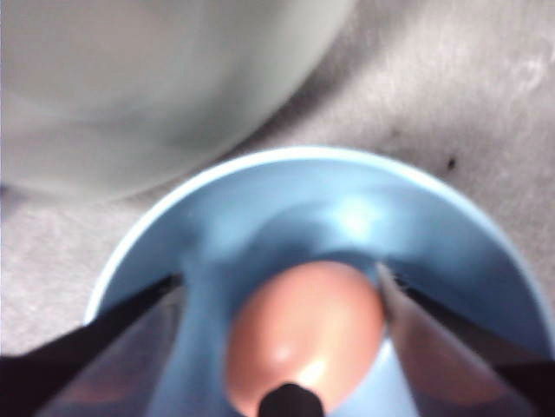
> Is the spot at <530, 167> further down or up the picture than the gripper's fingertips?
Up.
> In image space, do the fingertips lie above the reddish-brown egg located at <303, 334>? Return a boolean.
True.
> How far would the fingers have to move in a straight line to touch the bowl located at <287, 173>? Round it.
0.04 metres.
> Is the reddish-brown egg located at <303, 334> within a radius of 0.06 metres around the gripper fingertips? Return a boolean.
True
